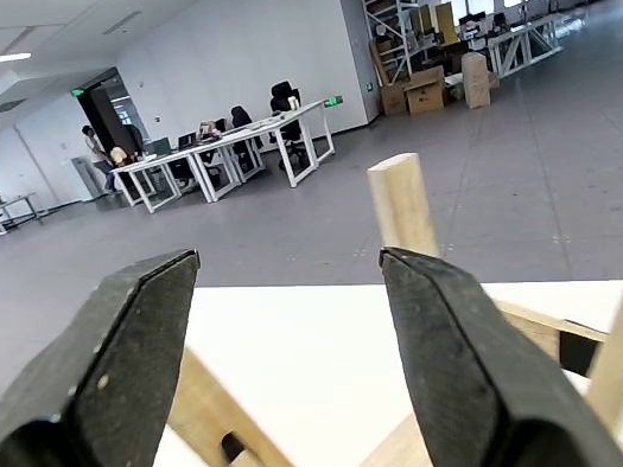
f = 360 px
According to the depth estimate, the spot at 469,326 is 0.06 m from the camera.
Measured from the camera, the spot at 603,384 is 0.17 m away.
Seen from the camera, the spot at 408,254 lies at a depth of 0.09 m.
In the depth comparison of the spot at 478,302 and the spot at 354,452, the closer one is the spot at 478,302.
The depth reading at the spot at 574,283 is 0.43 m.
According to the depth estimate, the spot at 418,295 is 0.08 m from the camera.
